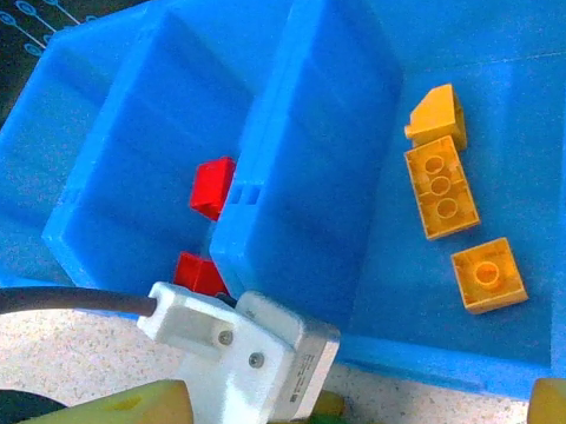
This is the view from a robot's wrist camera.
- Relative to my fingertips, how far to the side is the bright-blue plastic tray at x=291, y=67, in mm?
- left by 35mm
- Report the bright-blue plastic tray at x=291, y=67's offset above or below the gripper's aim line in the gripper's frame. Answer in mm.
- up by 42mm
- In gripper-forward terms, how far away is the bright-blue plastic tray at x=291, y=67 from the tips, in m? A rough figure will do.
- 0.19m
